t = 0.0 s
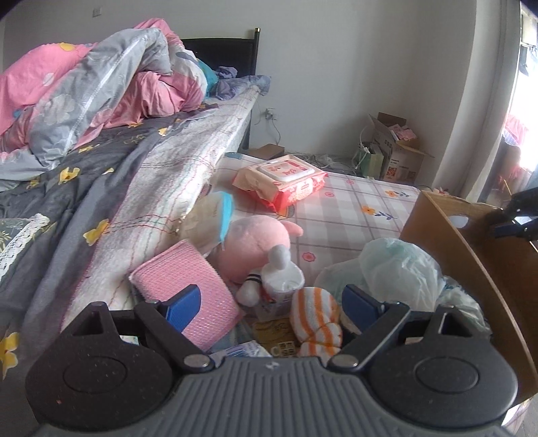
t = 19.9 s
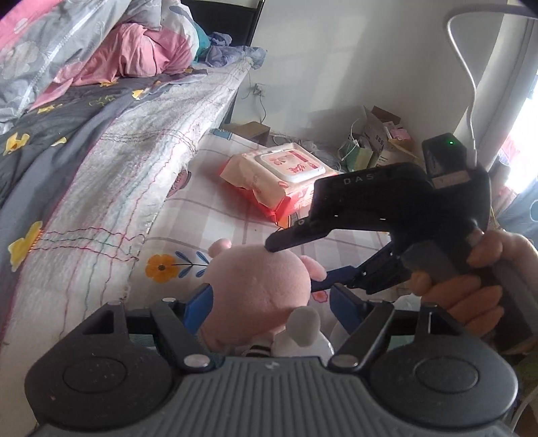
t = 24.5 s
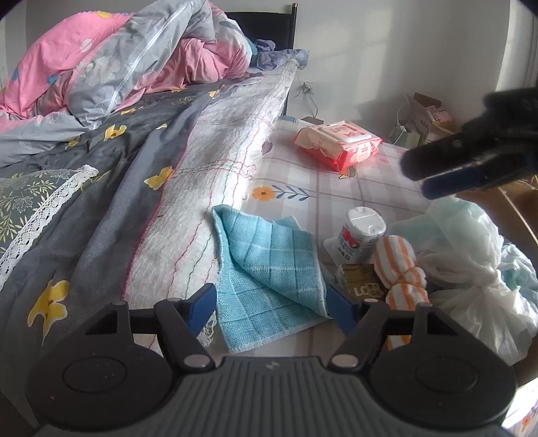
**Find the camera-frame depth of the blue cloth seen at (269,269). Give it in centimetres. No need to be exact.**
26 cm

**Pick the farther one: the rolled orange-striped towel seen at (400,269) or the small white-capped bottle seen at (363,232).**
the small white-capped bottle

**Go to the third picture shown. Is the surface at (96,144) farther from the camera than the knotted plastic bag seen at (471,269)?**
yes

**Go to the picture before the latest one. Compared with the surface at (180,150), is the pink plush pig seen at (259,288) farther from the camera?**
no

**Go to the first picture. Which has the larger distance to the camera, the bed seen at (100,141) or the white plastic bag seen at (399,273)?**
the bed

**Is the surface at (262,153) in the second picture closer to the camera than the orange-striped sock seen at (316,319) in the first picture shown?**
no

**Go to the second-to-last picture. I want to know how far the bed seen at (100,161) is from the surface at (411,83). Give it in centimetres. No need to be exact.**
206 cm

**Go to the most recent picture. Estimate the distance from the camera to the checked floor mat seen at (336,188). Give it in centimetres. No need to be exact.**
42 cm

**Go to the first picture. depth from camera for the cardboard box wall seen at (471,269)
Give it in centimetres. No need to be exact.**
25 cm

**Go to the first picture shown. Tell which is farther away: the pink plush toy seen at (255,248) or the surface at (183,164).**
the surface at (183,164)

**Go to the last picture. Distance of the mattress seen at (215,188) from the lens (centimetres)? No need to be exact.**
28 cm

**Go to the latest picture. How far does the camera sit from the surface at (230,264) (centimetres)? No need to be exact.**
25 cm

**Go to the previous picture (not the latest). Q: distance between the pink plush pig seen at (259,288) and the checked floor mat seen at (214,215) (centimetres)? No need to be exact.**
16 cm

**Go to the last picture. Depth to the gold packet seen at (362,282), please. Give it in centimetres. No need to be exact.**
24 cm

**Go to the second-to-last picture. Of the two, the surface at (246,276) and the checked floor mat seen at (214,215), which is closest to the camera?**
the surface at (246,276)

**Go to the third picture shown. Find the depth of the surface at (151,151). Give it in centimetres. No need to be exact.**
38 cm

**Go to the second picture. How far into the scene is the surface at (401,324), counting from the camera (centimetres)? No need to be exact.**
8 cm

